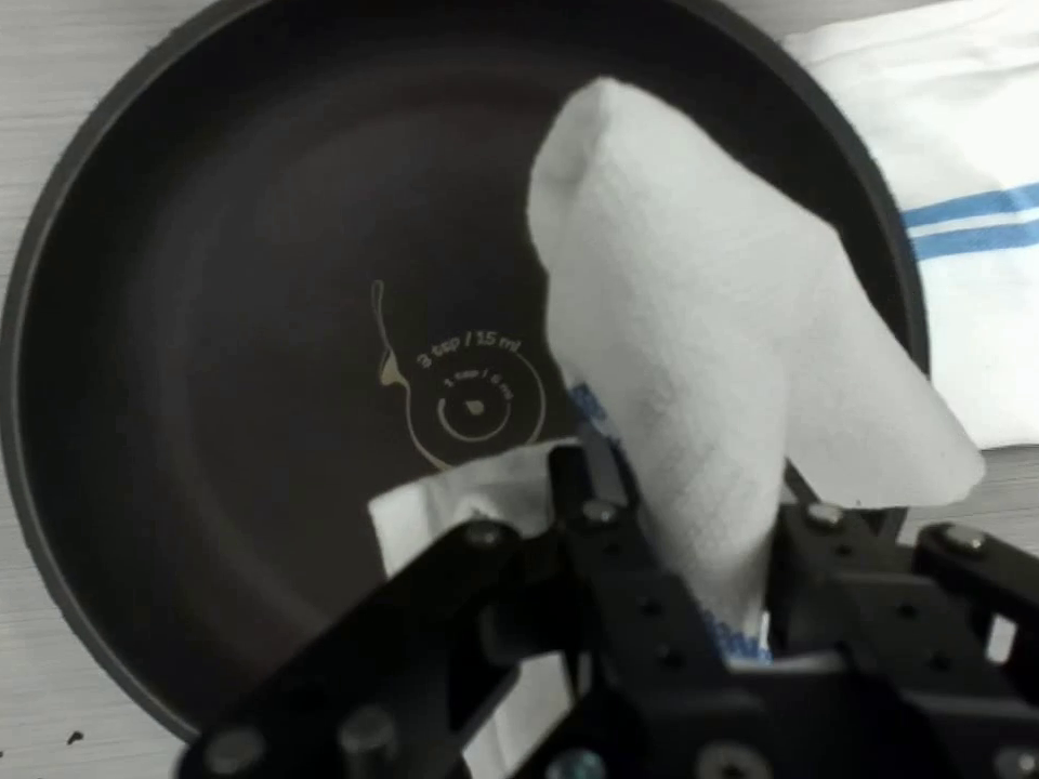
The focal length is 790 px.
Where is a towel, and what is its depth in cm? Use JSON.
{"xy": [676, 292], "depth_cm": 12.9}
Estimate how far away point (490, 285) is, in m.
0.30
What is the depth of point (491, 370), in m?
0.31
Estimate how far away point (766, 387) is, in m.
0.13
